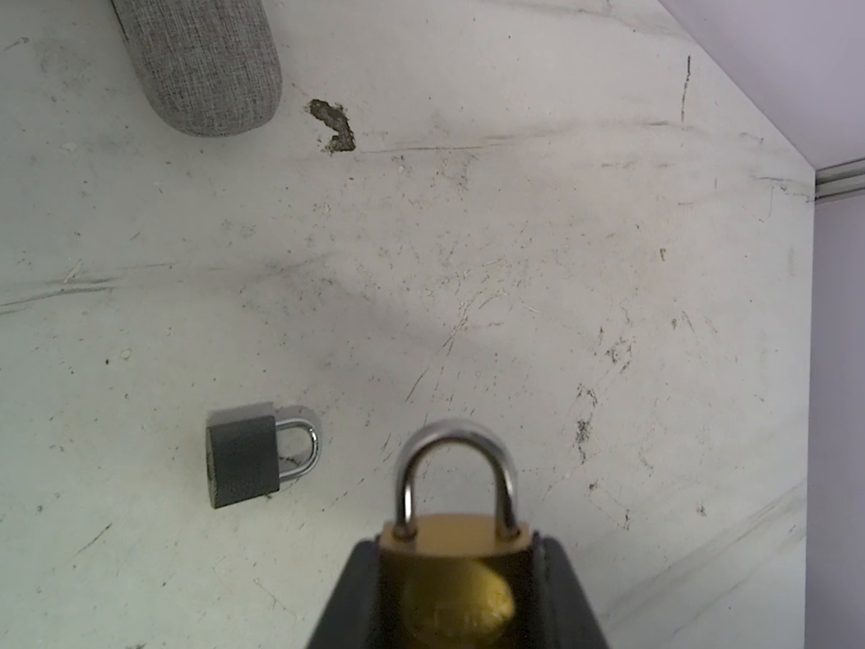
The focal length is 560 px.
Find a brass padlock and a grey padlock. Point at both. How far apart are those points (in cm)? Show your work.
Brass padlock: at (454, 560), depth ~ 8.0 cm
Grey padlock: at (246, 470), depth ~ 24.3 cm
Difference in the image plane ~ 10.3 cm
Depth difference = 24.3 - 8.0 = 16.3 cm
Total distance = sqrt(difference in the image plane**2 + depth difference**2) = sqrt(10.3**2 + 16.3**2) = 19.3 cm
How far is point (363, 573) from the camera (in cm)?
8.0
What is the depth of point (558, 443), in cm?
37.3
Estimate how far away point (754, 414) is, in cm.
52.9
